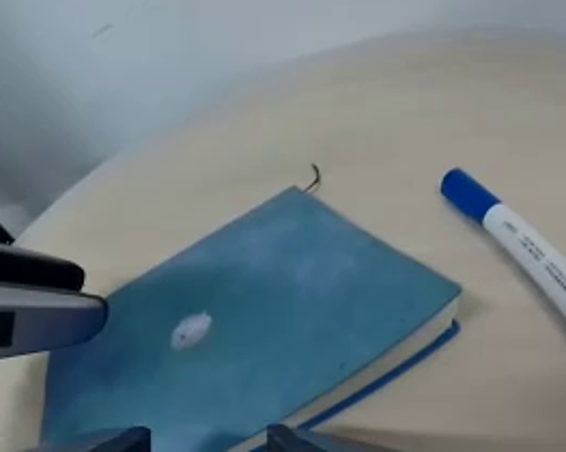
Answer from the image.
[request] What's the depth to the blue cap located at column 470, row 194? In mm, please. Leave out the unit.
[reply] 177
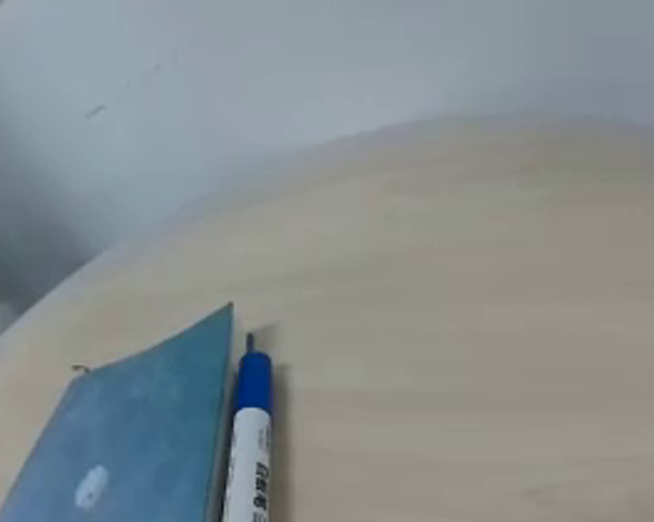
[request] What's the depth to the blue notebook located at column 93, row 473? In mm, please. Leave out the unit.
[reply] 136
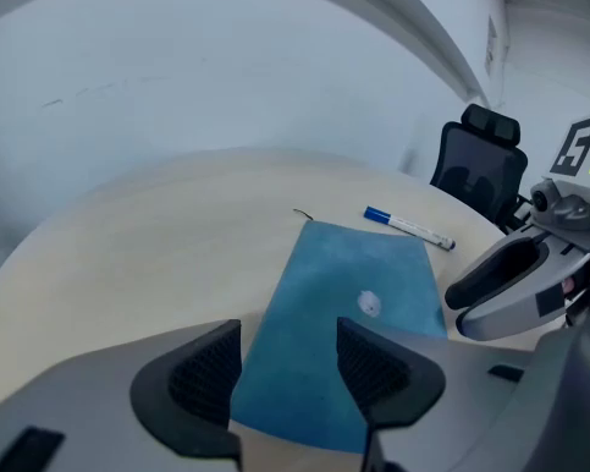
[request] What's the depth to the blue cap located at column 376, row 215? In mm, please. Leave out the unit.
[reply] 271
